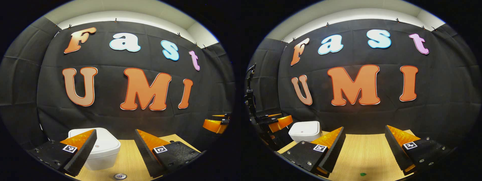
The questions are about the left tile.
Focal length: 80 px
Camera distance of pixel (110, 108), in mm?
Depth: 592 millimeters.

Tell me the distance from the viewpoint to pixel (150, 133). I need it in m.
0.643 meters.

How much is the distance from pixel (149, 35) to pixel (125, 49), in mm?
Around 307 millimeters, point to point.

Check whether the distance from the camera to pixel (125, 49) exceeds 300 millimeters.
yes

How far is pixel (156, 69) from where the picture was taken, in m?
Approximately 0.565 meters.

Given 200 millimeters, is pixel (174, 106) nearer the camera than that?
no

